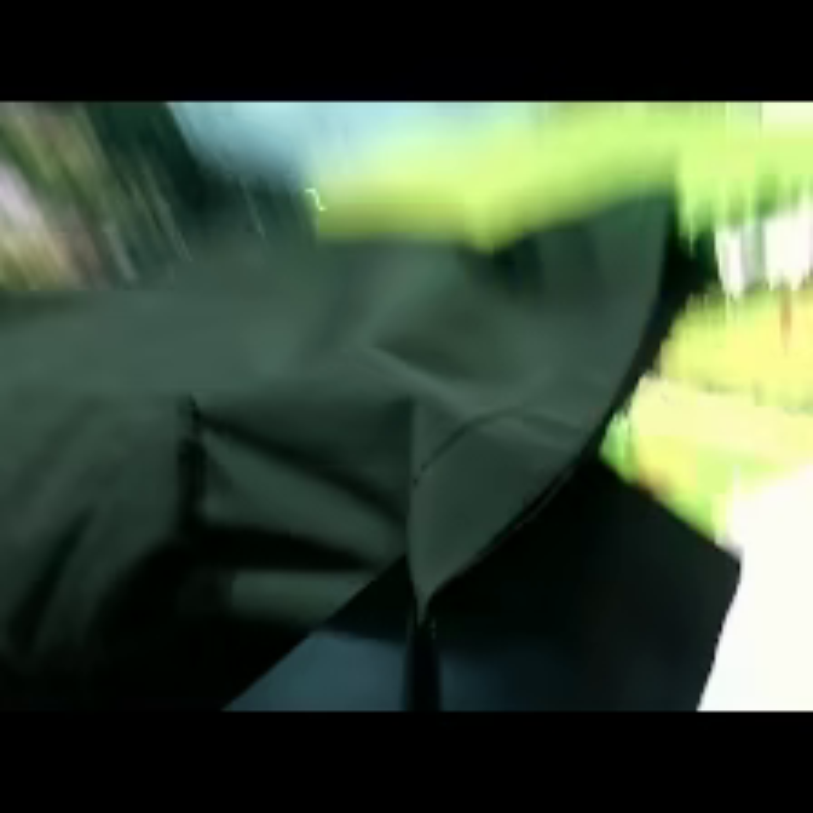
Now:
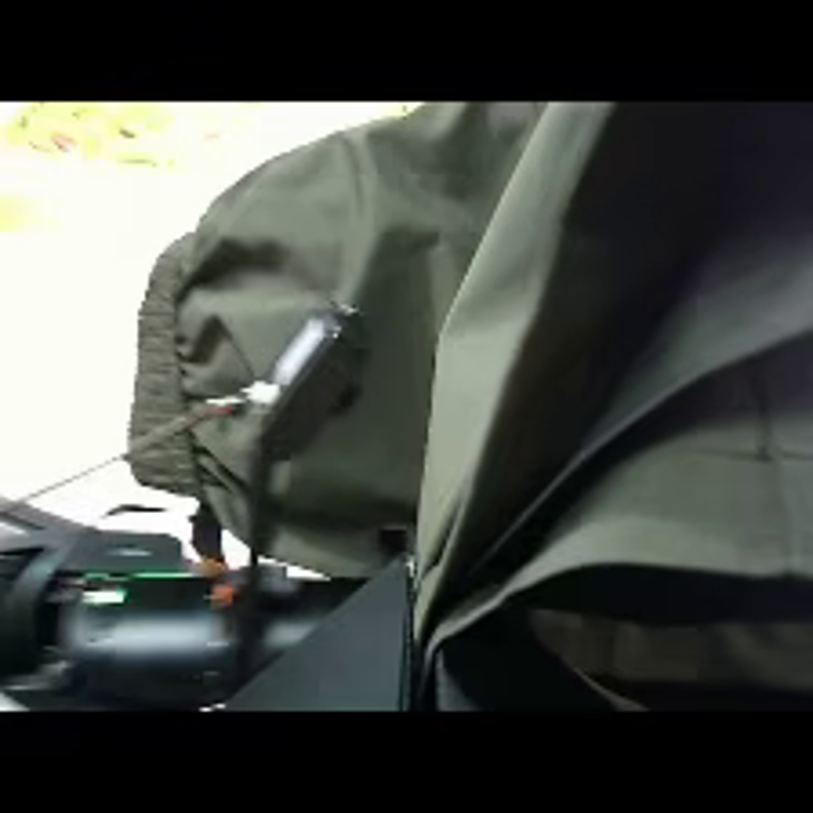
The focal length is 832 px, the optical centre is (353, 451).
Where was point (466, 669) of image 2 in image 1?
on the gripper
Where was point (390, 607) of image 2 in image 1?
on the gripper
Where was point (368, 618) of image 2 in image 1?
on the gripper
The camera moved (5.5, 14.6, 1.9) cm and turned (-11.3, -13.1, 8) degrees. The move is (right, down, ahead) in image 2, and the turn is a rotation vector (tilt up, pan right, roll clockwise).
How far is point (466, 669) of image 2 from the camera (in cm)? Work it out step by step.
Match in image 1: it moves with the camera, so can't triangulate
Estimated depth ≈ 11.7 cm
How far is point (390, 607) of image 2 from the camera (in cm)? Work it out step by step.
Match in image 1: it moves with the camera, so can't triangulate
Estimated depth ≈ 13.5 cm
